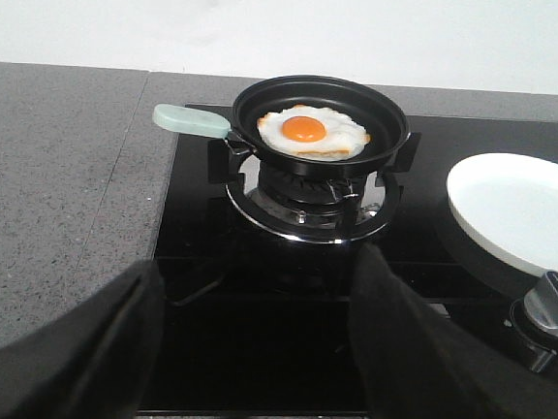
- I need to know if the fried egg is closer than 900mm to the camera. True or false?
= True
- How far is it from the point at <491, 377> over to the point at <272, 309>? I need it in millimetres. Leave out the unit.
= 306
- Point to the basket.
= Can't see any basket
